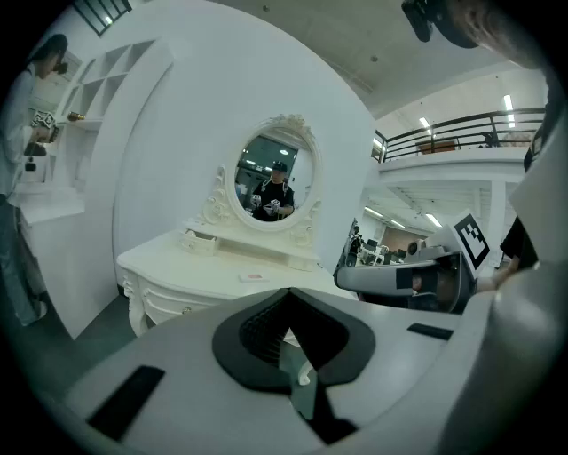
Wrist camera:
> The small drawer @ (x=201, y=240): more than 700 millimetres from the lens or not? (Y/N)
N
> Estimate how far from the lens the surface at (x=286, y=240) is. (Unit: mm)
814
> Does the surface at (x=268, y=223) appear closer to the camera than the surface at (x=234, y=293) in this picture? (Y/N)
N
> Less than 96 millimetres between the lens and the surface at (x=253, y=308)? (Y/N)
Y
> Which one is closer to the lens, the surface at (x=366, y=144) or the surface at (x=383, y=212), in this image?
surface at (x=366, y=144)
